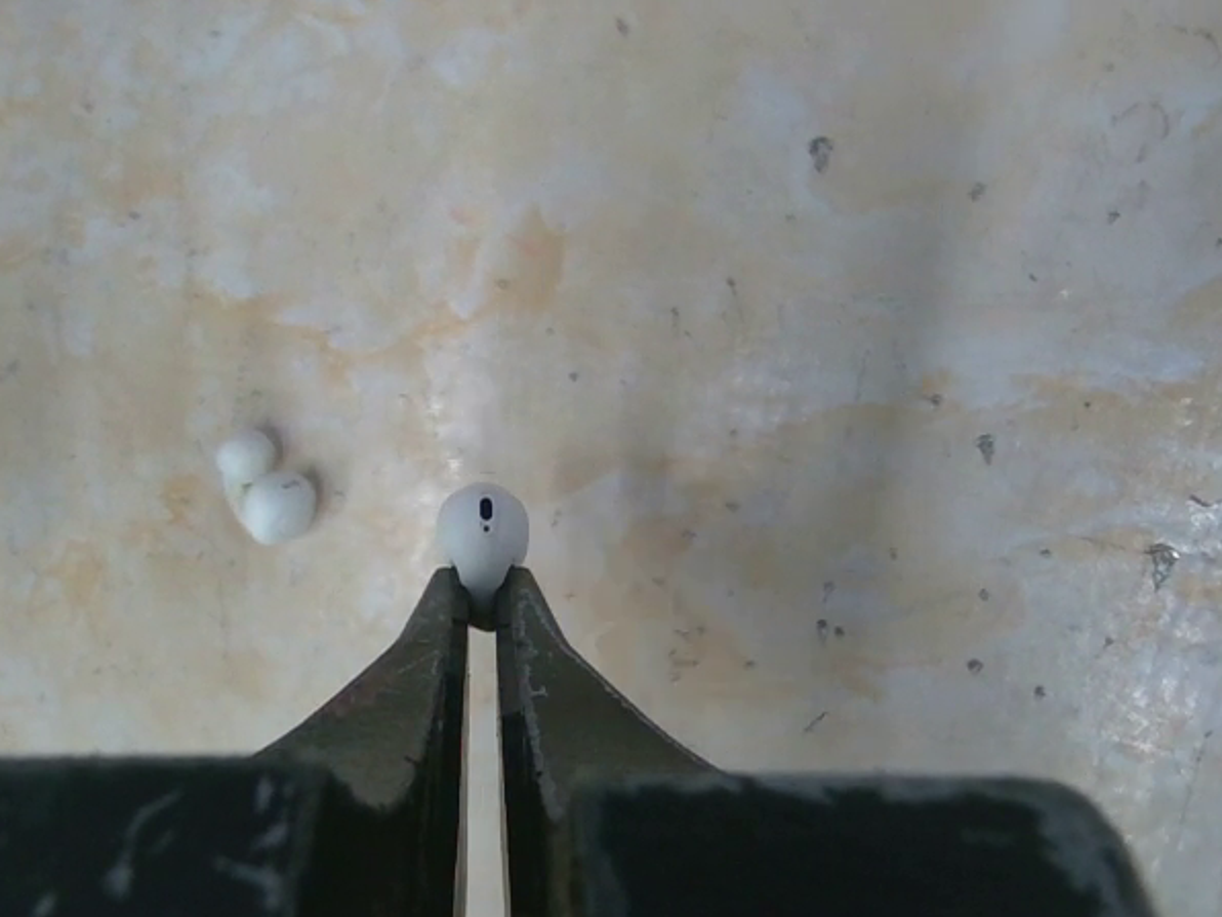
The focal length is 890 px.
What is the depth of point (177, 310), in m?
0.221
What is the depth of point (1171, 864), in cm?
13.9
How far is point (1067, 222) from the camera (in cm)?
13.6
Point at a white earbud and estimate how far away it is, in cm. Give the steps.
Position in the image: (484, 524)
Endpoints: (458, 490), (509, 570)
Size in the image = √((509 - 458)² + (570 - 490)²) = 95 px
Actual size ≈ 1.4 cm
Depth = focal length · actual size / size in the image = 890 · 1.4 / 95 = 13.1 cm
